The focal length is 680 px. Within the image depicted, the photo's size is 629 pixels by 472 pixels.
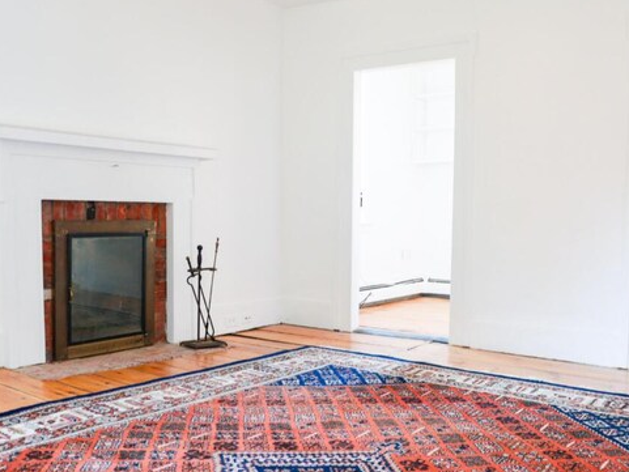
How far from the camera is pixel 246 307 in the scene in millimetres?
5754

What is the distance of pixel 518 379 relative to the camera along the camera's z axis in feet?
13.4

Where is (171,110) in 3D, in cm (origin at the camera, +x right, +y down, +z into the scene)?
(-108, -95, 512)

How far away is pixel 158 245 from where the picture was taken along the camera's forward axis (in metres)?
5.09

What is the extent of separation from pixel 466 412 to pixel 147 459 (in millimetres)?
1592

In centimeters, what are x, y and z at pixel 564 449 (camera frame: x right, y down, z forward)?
(106, 91, 289)

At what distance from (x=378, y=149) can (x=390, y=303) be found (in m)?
1.72

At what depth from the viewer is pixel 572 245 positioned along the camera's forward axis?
15.6ft

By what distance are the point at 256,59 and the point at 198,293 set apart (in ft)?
6.90

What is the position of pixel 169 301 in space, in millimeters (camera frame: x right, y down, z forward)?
(-1097, 494, 5113)

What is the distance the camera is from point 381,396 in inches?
145

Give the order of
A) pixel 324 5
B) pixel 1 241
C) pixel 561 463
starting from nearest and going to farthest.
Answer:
pixel 561 463
pixel 1 241
pixel 324 5

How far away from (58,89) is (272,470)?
296 cm

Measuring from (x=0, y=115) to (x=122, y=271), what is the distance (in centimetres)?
130

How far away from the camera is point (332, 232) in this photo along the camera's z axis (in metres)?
5.84

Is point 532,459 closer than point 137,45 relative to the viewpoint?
Yes

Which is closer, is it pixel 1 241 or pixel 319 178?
pixel 1 241

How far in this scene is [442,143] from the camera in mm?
7950

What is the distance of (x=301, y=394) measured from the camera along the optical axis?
146 inches

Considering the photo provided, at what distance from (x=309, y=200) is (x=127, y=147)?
186 cm

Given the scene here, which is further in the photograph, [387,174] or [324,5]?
[387,174]

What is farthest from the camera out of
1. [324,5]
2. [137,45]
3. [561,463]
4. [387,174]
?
[387,174]

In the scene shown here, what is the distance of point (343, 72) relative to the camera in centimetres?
578
